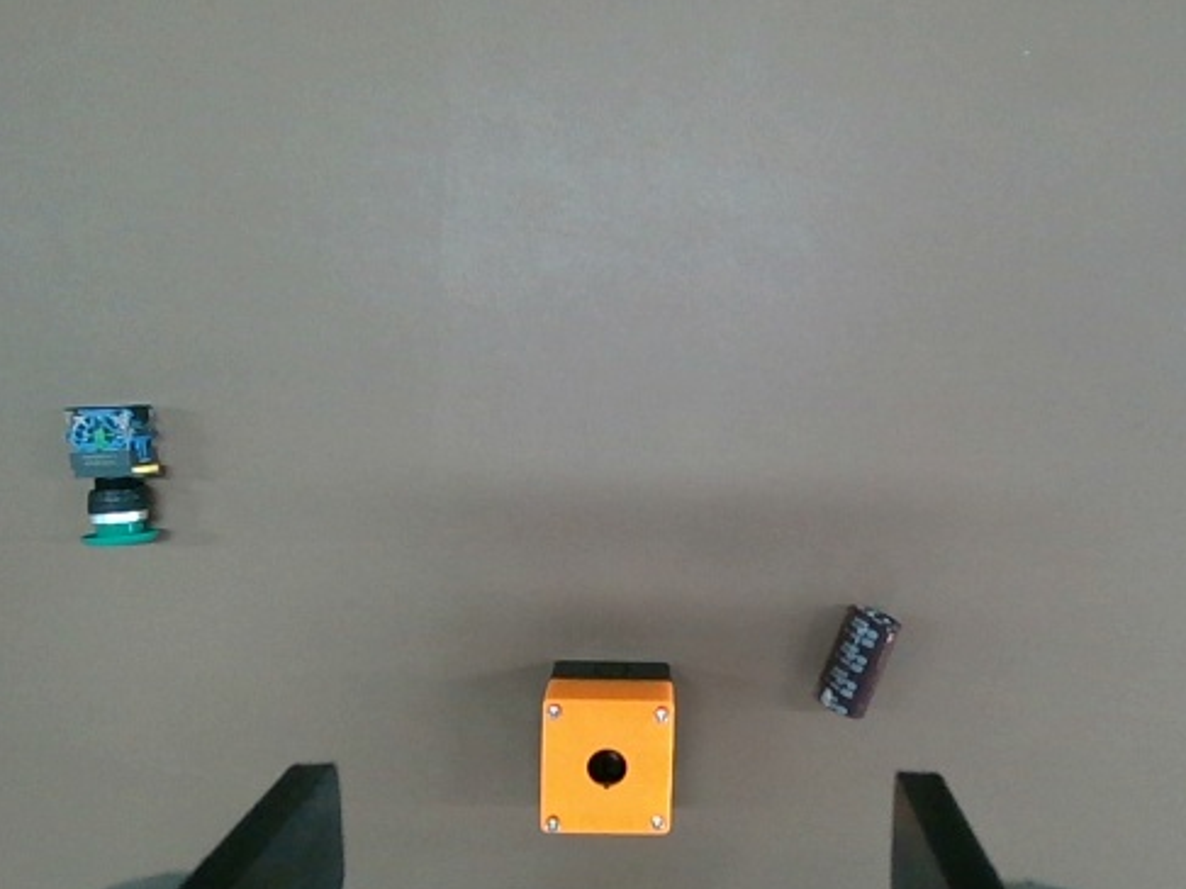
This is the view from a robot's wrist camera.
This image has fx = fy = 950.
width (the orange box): 0.072m
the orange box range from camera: 0.514m
